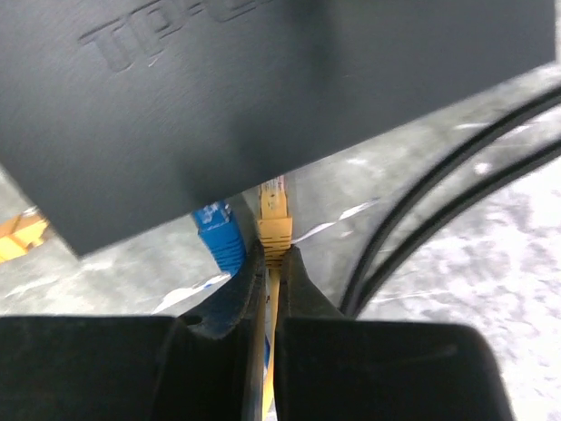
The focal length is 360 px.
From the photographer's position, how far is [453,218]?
149mm

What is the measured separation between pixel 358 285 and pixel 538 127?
0.095m

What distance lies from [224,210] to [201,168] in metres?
0.030

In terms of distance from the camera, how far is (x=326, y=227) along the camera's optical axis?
0.487 feet

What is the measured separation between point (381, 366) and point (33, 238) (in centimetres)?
13.6

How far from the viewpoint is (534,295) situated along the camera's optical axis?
179mm

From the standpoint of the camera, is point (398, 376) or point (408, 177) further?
point (408, 177)

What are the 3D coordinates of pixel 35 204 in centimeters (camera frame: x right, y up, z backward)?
(-7.3, 0.2, -10.7)

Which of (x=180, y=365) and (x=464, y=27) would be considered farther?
(x=464, y=27)

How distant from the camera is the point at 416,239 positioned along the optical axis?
152mm

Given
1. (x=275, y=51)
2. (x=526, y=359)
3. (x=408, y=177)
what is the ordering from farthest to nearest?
(x=526, y=359) > (x=408, y=177) > (x=275, y=51)

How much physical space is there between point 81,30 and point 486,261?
17.8cm

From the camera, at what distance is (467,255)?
162mm

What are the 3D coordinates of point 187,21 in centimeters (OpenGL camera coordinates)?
(-2.3, 4.6, -8.7)

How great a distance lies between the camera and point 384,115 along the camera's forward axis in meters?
0.103

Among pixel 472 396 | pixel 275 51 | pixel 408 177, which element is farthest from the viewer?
pixel 408 177

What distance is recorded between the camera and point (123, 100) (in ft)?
0.311

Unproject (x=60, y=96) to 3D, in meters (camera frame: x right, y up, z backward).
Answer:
(-0.057, 0.030, -0.093)

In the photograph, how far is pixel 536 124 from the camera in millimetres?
135

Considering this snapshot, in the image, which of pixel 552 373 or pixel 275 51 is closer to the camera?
pixel 275 51

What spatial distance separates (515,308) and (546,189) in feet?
0.230

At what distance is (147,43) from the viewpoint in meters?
0.089

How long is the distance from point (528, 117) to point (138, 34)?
132 millimetres
